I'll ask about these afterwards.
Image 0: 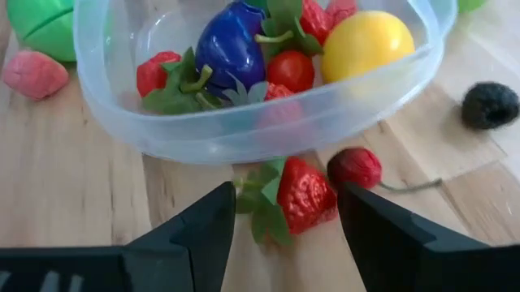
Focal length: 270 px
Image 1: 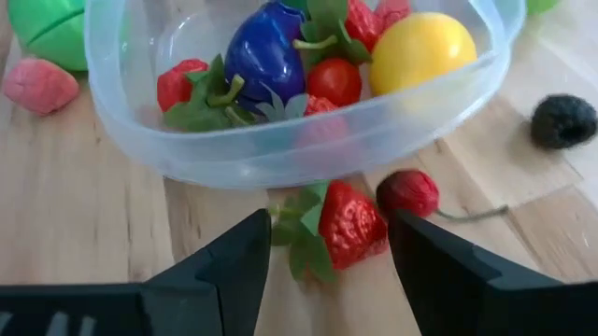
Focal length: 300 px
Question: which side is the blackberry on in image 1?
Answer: right

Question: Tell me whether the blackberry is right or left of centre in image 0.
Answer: right

